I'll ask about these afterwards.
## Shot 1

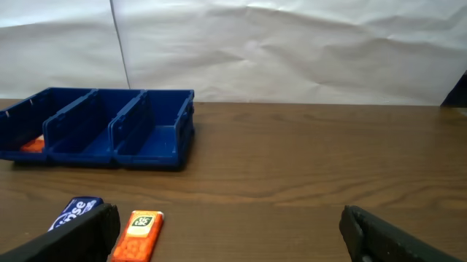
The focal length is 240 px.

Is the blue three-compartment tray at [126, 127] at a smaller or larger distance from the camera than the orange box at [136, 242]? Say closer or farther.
Farther
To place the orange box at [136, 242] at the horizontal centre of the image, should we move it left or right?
Right
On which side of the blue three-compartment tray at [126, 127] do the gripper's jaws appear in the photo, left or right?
Right
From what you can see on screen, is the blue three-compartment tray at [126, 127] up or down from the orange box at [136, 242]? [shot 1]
Up
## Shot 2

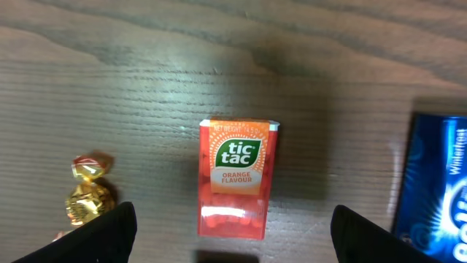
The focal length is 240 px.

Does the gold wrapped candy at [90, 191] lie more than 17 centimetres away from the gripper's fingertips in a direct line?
No
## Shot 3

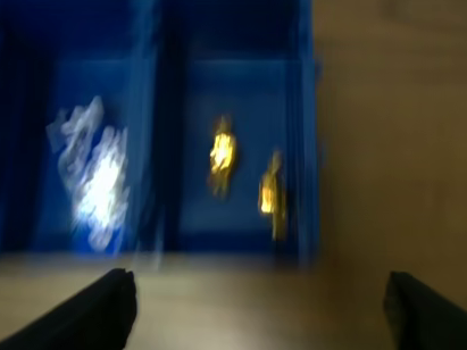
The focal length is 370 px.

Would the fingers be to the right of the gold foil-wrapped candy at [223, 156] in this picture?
Yes
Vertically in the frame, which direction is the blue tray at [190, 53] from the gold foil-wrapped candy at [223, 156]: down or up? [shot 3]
Up
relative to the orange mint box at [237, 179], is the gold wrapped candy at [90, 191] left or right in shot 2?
Left
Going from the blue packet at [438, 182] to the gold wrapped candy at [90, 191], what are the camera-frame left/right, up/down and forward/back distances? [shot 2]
17.1 centimetres to the left; 0.8 centimetres down; 1.6 centimetres forward
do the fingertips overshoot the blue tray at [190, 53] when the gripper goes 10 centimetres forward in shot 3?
No
